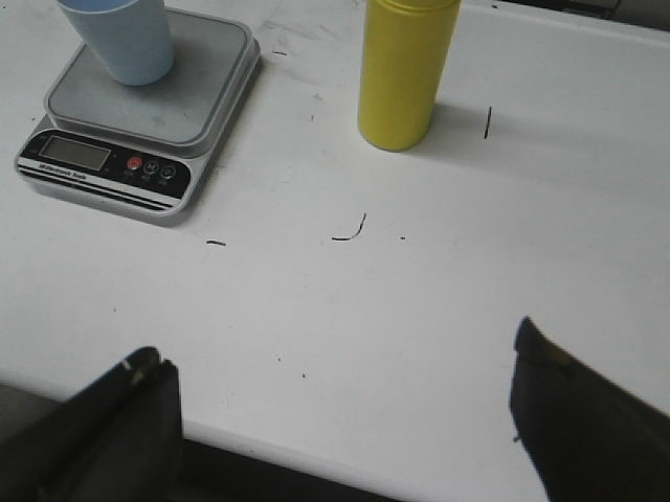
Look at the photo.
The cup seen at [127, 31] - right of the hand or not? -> no
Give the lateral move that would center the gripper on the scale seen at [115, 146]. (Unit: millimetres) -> 181 mm left, more or less.
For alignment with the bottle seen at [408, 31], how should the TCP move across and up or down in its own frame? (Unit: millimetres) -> Shift 45 mm right and 79 mm up.
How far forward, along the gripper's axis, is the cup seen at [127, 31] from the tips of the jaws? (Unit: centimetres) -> About 30.2 cm along the axis.
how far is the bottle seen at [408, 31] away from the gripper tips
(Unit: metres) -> About 0.276 m from the bottle seen at [408, 31].
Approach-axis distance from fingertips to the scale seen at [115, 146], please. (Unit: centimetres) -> Looks like 32.2 cm.
